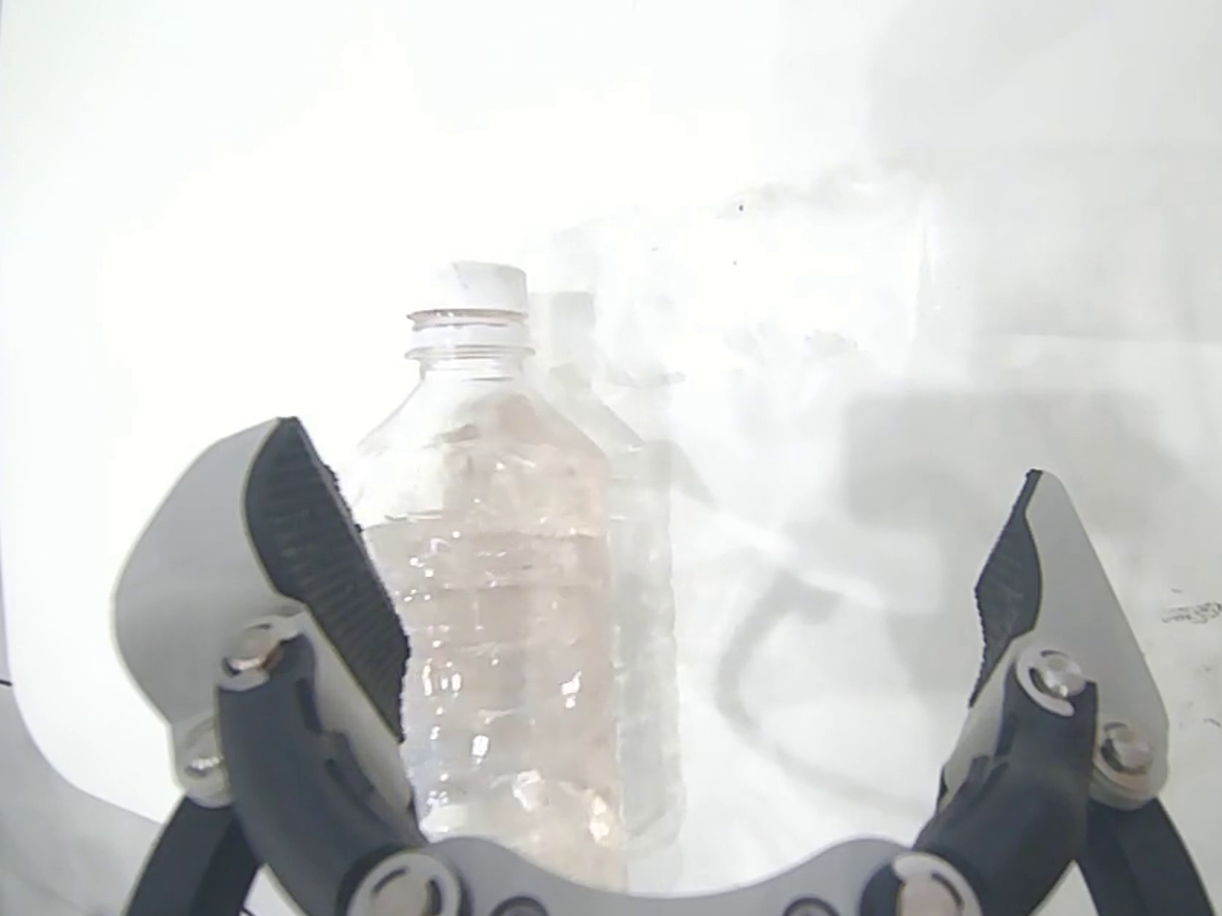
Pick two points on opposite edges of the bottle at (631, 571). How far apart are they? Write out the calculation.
Real size ≈ 16.1 cm
Opposite edges: (579, 292), (679, 826)
Size in pixels = sqrt((679 - 579)^2 + (826 - 292)^2) = 543 px
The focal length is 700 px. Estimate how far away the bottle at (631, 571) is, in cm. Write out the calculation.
Distance = focal length * real size / size in pixels = 700 * 16.1 / 543 = 20.8 cm
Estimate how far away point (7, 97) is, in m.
0.258
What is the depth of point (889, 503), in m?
0.180
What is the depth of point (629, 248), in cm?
19.3
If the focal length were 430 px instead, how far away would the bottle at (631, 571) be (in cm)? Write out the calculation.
Distance = focal length * real size / size in pixels = 430 * 16.1 / 543 = 12.7 cm
